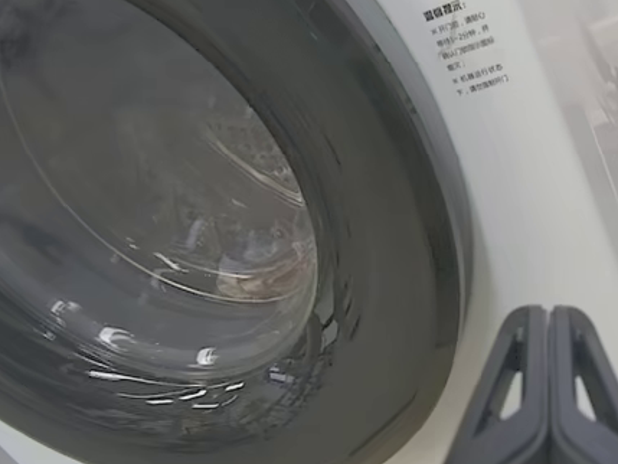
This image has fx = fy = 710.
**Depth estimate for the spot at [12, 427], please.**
631 mm, roughly.

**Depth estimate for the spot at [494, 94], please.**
342 mm, roughly.

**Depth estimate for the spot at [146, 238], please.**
596 mm, roughly.

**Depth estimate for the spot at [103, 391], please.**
588 mm, roughly.

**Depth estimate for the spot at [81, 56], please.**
501 mm, roughly.

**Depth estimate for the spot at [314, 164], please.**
382 mm, roughly.

